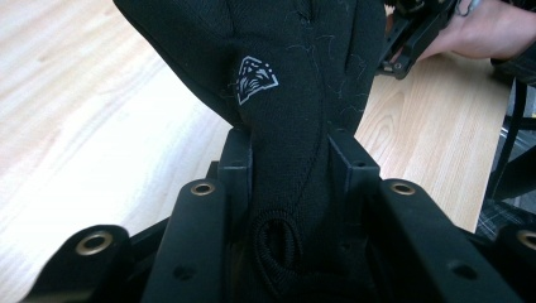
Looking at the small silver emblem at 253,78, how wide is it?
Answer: 14 millimetres
